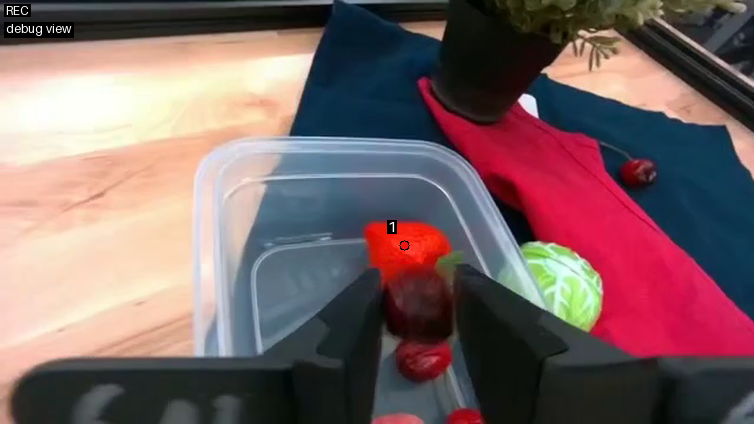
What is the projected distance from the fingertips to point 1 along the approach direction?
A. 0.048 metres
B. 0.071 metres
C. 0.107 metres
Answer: A
